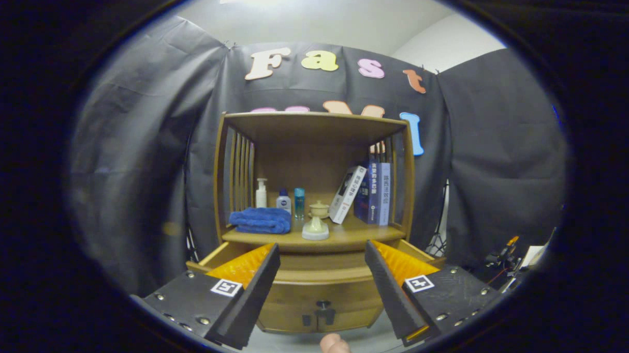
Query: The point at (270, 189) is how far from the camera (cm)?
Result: 74.6 centimeters
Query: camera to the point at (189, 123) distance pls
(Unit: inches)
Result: 25.8 inches
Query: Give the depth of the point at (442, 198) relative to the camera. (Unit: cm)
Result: 94.2 centimeters
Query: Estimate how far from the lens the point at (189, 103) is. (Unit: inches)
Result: 23.9 inches
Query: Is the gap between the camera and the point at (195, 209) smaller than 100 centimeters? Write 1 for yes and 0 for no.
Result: 1
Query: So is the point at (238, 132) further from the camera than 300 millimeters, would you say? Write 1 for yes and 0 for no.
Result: 1
